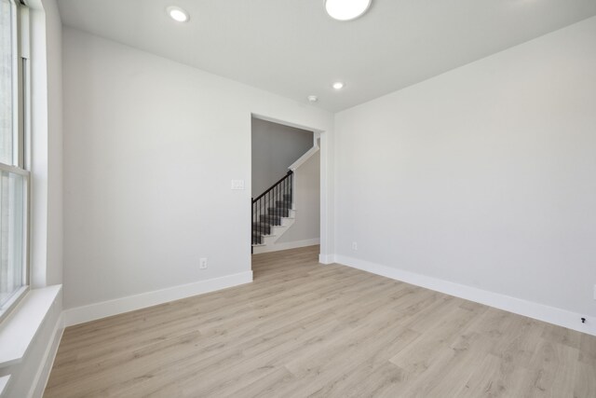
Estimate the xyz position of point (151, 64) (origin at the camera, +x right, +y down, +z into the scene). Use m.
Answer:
(-1.50, -1.37, 2.48)

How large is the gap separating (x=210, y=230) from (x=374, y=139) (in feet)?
8.59

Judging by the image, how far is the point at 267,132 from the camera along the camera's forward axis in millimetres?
6312

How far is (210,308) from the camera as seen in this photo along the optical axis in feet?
7.92

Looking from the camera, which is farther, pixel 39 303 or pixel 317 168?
pixel 317 168

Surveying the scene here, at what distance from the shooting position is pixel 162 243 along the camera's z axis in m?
2.54

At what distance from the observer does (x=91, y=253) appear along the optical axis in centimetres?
218

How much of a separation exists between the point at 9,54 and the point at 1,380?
5.44 feet

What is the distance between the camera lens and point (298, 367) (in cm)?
158

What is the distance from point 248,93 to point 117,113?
57.6 inches

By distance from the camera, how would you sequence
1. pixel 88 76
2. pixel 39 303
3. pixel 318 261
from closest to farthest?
pixel 39 303 → pixel 88 76 → pixel 318 261

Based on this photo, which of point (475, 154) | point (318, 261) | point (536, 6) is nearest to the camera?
point (536, 6)

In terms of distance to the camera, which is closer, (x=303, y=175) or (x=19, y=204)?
(x=19, y=204)

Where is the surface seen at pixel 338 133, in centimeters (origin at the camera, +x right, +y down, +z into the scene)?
(69, -111, 413)

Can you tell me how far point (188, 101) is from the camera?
269cm

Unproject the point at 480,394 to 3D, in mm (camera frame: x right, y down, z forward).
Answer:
(1048, 1120, 1386)

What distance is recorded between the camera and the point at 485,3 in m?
1.81

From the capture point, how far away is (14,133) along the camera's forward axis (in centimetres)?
144

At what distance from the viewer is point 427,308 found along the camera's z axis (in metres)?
2.45

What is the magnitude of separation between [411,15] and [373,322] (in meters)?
2.58

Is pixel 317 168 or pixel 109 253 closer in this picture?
pixel 109 253

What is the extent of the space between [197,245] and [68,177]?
4.24ft

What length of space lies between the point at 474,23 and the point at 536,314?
8.63ft
